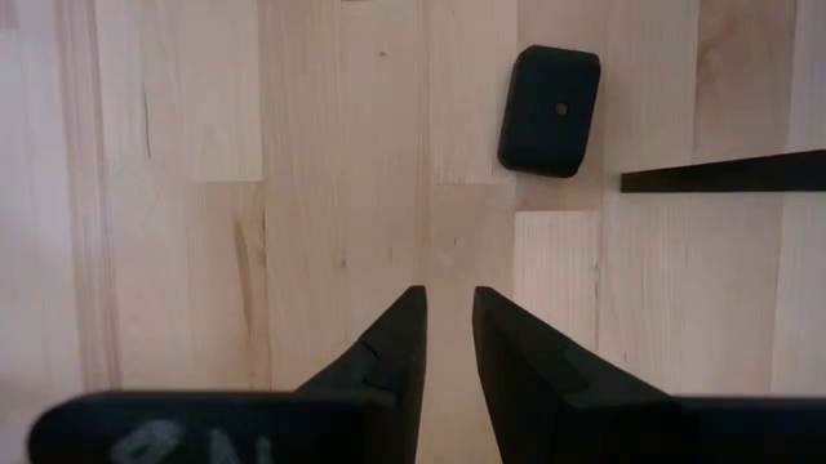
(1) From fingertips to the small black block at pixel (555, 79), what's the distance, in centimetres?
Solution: It's 14.6 cm.
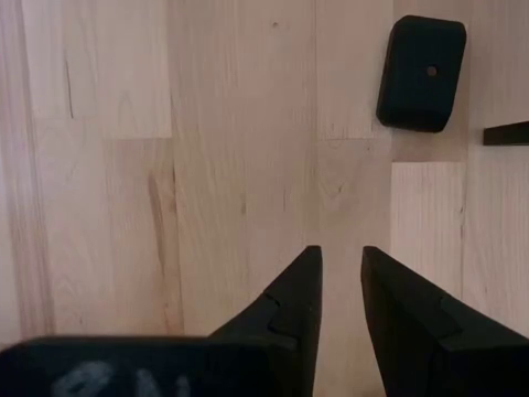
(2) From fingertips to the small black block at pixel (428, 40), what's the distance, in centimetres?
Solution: It's 15.0 cm.
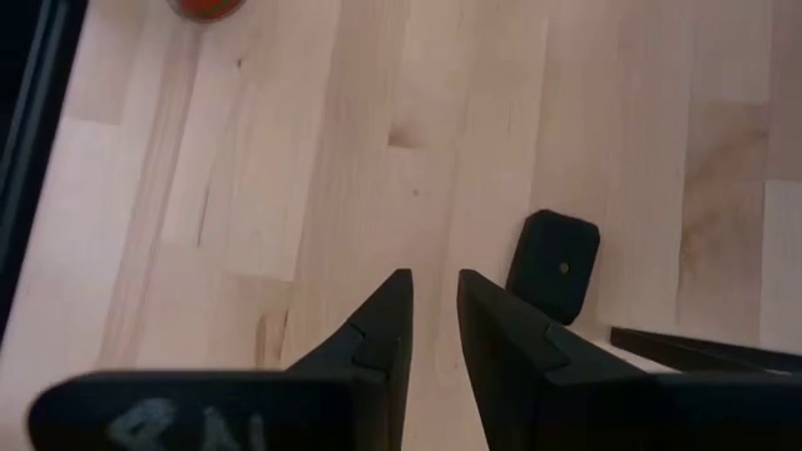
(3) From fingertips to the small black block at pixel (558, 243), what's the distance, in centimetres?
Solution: It's 14.8 cm.
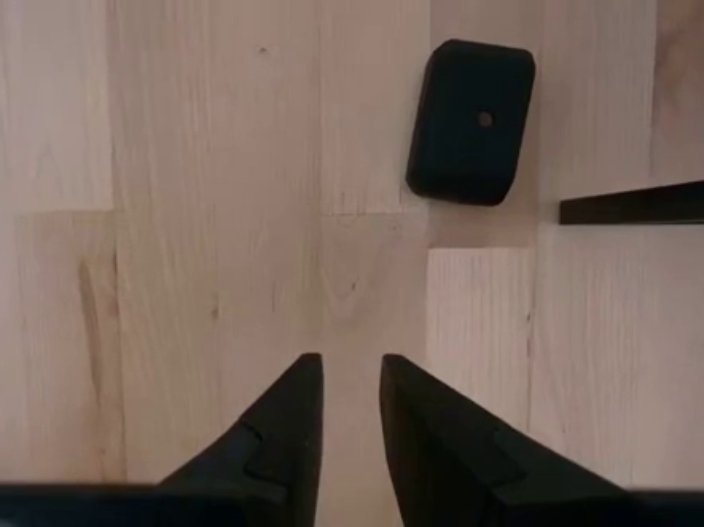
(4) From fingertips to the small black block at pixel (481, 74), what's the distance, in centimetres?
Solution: It's 14.9 cm.
